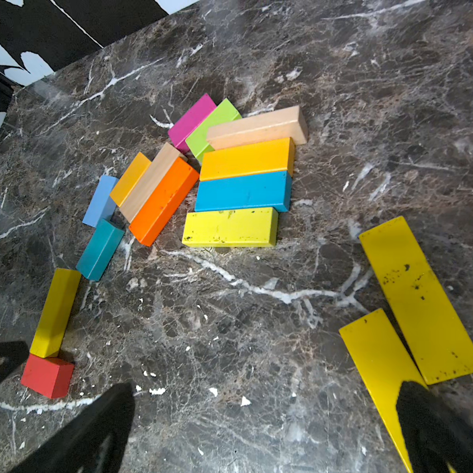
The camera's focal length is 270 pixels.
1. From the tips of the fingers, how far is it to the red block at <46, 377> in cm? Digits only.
29.3
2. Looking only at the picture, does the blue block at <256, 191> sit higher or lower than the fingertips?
Higher
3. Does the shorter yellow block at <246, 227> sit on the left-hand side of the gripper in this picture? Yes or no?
Yes
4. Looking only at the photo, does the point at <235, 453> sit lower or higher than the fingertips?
Lower
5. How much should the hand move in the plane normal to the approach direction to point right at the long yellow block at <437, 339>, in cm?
right by 9.8; down by 2.4
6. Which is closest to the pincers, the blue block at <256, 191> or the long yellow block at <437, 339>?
long yellow block
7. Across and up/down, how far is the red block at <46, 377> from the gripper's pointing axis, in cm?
left by 22.2; down by 14.8
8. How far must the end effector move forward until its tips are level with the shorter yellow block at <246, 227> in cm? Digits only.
14.1
